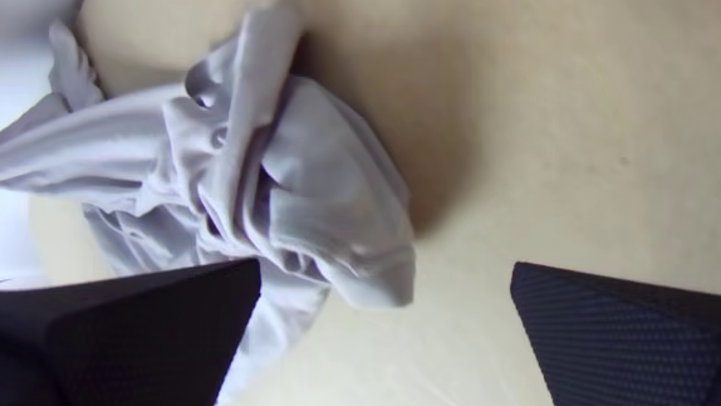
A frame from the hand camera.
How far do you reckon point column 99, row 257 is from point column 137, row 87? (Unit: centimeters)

Approx. 25.5 cm

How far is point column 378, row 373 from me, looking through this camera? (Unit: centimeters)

Approx. 26.3 cm

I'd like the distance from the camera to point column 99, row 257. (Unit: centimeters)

Approx. 48.1 cm

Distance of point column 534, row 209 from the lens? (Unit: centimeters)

Approx. 18.8 cm

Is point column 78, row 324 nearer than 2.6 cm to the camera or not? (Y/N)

N

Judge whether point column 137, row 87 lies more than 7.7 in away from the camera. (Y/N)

Y

